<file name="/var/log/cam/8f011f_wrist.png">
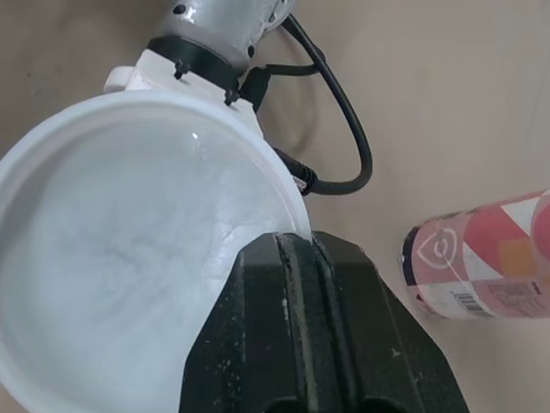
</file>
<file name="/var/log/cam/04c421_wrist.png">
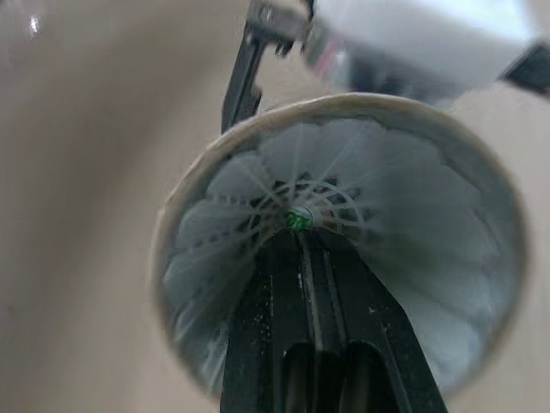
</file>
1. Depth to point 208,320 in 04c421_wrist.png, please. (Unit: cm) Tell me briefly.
Roughly 7.7 cm from the viewpoint.
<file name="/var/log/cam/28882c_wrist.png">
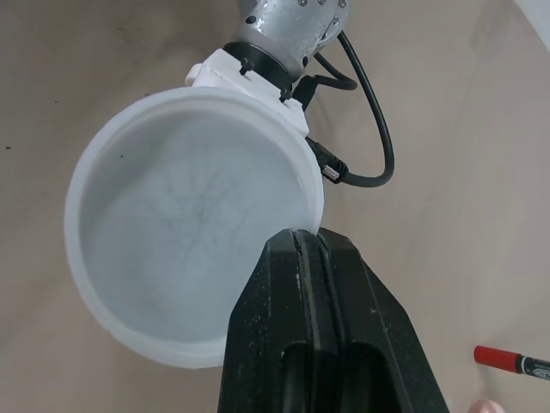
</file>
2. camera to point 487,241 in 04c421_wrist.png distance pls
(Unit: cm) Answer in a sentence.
It's about 7.4 cm away.
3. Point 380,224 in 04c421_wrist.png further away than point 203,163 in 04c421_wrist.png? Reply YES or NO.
YES.
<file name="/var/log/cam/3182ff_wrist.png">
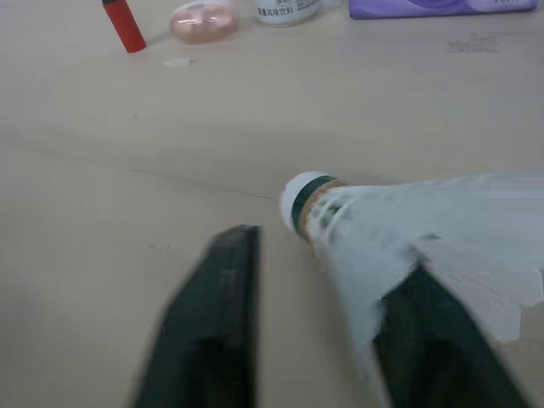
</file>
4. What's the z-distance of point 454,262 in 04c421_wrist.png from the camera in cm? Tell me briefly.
Maybe 7.9 cm.
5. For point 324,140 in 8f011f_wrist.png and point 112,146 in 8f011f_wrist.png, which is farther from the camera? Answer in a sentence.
Point 324,140 in 8f011f_wrist.png sits farther back.
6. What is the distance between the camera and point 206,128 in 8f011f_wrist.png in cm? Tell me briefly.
Maybe 10.5 cm.
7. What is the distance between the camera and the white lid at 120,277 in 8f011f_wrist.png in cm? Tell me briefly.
About 10.7 cm.
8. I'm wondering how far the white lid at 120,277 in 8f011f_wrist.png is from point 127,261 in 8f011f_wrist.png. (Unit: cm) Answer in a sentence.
I get 0.4 cm.
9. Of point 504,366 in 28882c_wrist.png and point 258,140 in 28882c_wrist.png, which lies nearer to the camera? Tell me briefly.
Going with point 258,140 in 28882c_wrist.png.
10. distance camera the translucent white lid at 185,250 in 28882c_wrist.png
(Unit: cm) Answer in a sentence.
It's about 11.2 cm away.
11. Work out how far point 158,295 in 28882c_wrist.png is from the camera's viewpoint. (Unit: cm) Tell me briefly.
Around 10.2 cm.
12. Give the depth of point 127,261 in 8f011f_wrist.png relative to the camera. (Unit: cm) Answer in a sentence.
It's roughly 10.8 cm from the lens.
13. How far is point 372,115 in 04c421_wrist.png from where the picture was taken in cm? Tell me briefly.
Depth: 7.2 cm.
